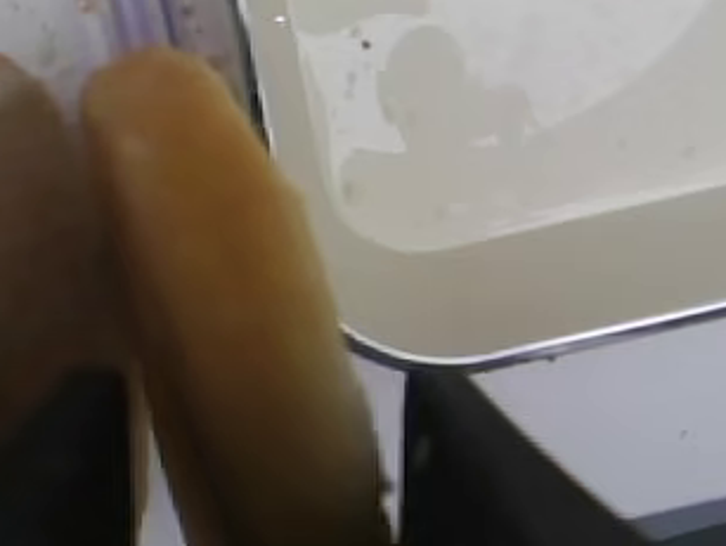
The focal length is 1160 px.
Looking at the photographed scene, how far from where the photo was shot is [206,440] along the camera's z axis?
10.5cm

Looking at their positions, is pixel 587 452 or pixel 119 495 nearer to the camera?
pixel 119 495

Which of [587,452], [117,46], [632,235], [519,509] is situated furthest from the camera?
[587,452]

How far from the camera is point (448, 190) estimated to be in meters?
0.20

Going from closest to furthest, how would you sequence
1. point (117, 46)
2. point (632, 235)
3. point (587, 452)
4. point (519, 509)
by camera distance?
1. point (519, 509)
2. point (117, 46)
3. point (632, 235)
4. point (587, 452)

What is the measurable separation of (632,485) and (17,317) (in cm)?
15.5

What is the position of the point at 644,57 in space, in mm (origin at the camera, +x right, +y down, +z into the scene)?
(47, -37, 199)

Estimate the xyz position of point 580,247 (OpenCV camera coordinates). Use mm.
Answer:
(38, -5, 206)

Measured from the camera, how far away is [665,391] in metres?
0.23

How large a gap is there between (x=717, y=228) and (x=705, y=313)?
0.060 ft

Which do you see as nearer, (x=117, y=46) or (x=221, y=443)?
(x=221, y=443)

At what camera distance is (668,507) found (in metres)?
0.25

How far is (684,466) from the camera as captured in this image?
24.2 centimetres

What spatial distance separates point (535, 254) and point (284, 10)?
6.2 cm

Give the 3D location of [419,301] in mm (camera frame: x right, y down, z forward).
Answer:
(10, 5, 198)

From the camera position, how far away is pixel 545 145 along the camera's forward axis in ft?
0.66

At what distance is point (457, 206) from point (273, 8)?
1.94 inches

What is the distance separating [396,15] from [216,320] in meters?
0.10

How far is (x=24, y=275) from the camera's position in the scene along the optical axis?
12.4 centimetres

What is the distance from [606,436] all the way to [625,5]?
86 mm

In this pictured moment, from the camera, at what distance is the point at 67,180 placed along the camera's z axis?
13.7cm

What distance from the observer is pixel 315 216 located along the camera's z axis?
197 millimetres

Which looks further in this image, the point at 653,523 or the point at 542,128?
the point at 653,523
